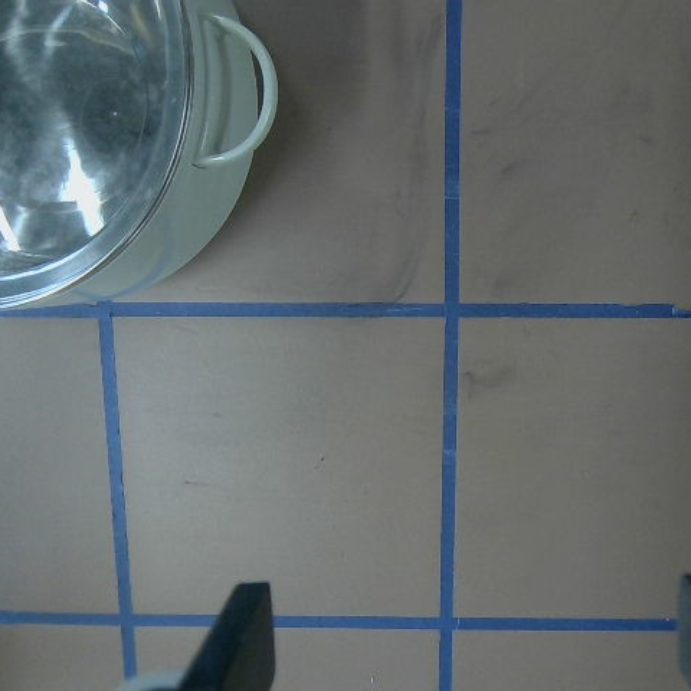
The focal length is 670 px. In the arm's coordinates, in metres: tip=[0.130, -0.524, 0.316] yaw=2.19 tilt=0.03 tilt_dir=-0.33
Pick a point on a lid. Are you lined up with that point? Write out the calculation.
Lid: at (74, 97)
Where the gripper would land: (449, 378)
Offset right in the image ~ -0.215 m
Offset up in the image ~ 0.180 m
Image right, in the arm's axes = (cos(yaw), sin(yaw)) = (cos(2.19), sin(2.19)) = (-0.580, 0.814)
Image up, in the arm's axes = (-sin(yaw), cos(yaw)) = (-0.814, -0.580)
Move = offset right * image right + offset up * image up = -0.215 * (-0.580, 0.814) + 0.180 * (-0.814, -0.580) = (-0.022, -0.279) m
Goal = tip + move = (0.130, -0.524) + (-0.022, -0.279) = (0.108, -0.803) m
Distance to move = sqrt((-0.022)**2 + (-0.279)**2) = 0.280 m
Lined up (within 0.02 m)? 0.280 >= 0.02, so no
